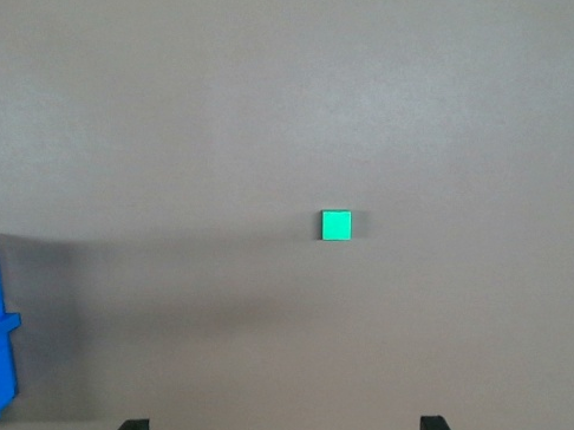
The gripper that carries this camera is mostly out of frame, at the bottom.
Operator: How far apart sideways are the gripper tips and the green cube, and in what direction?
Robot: Right: 3.9 cm.
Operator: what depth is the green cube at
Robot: 58.1 cm.
